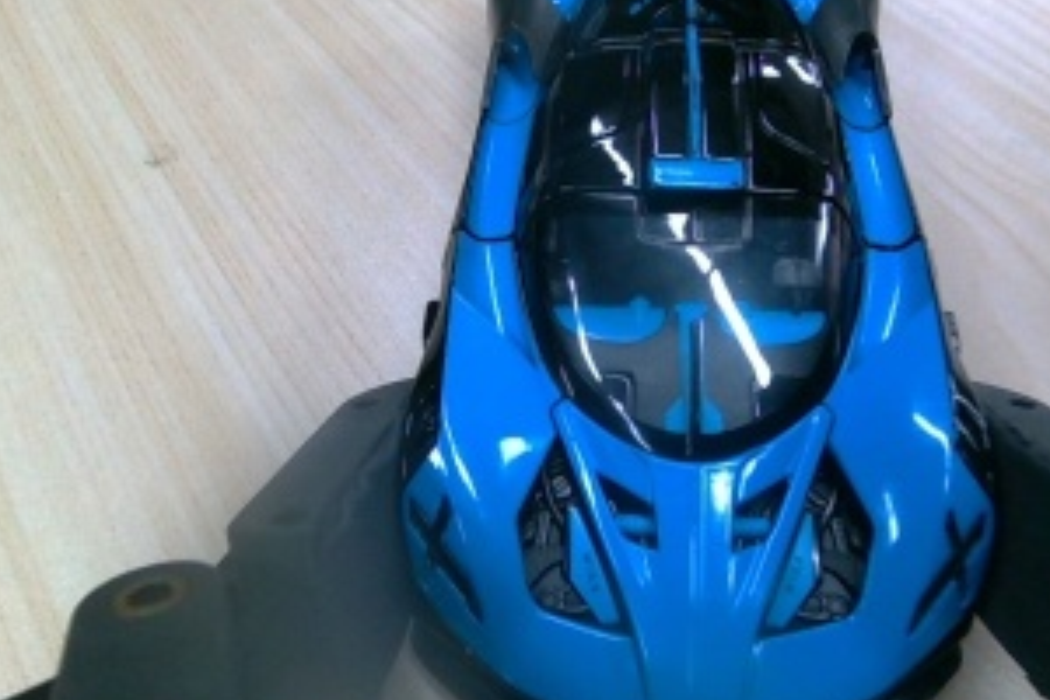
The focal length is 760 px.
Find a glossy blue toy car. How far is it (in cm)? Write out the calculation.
Location: (694, 509)
Endpoints: (421, 374), (960, 374)
Size in the image = 960 - 421 = 539 px
Real size ≈ 5.6 cm
Distance from the camera = focal length * real size / size in the image = 760 * 5.6 / 539 = 7.9 cm
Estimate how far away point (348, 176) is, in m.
0.140
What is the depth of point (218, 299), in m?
0.126
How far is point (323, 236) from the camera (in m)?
0.133
